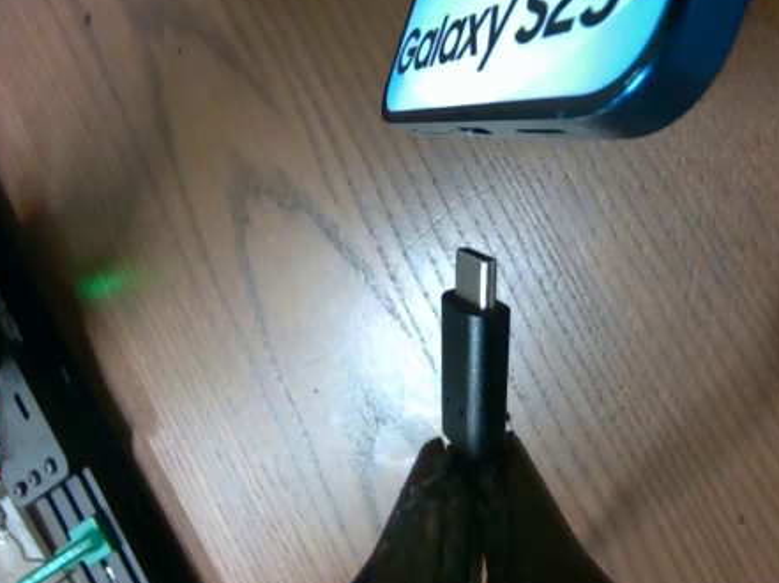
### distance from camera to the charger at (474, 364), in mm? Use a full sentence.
The scene depth at the charger at (474, 364) is 86mm.

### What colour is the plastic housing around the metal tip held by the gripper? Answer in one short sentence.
The plastic housing is black.

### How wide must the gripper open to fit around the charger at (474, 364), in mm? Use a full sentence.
For the charger at (474, 364), the width is 10mm.

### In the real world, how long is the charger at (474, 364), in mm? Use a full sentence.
Measured end to end, the charger at (474, 364) is approximately 31mm.

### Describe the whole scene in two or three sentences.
A dark gripper holds a black USB-C style connector with its metal tip pointing towards a phone in a box or display with a bright screen. They are above a wood-grain surface that reflects some light. At the left edge there is a dark object with grey metal parts and a bit of green, and a green glow shows on the wood nearby.

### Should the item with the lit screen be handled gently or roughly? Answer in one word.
Gently

